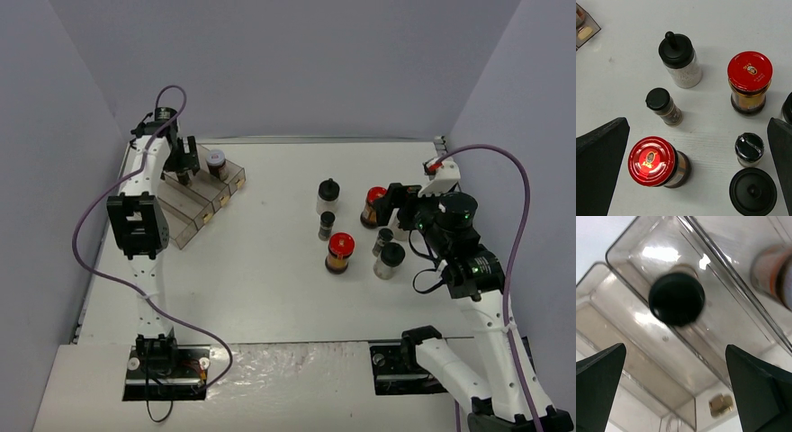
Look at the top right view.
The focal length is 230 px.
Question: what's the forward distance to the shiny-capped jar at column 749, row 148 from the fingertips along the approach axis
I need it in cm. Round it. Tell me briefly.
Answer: Something like 7 cm.

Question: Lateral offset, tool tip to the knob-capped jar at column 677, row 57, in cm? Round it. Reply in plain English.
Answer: 3 cm to the left to line up with the knob-capped jar at column 677, row 57.

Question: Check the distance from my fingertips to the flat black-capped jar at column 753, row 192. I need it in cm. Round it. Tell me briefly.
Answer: I estimate 17 cm.

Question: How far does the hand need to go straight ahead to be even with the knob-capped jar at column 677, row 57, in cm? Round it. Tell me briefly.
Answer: About 22 cm.

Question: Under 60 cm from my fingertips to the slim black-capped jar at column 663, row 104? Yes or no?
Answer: yes

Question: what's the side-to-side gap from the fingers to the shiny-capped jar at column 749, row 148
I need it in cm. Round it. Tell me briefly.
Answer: My estimate is 7 cm to the right.

